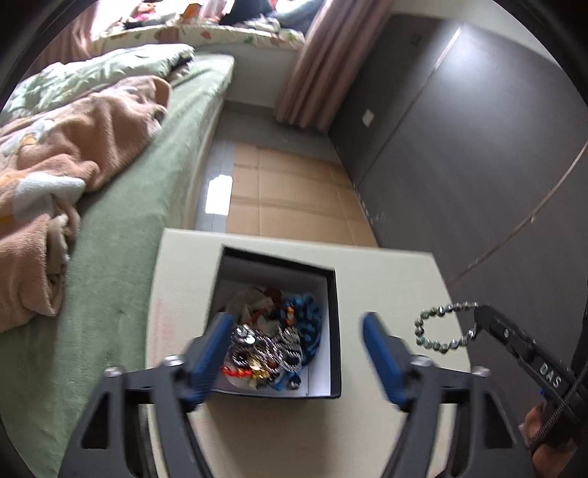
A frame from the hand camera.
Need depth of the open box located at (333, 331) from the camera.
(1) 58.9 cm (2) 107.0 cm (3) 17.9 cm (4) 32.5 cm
3
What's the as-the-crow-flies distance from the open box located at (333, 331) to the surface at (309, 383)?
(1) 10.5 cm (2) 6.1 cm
2
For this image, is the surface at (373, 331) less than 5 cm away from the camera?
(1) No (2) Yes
1
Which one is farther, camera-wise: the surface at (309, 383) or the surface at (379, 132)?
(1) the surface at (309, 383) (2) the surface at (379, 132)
2
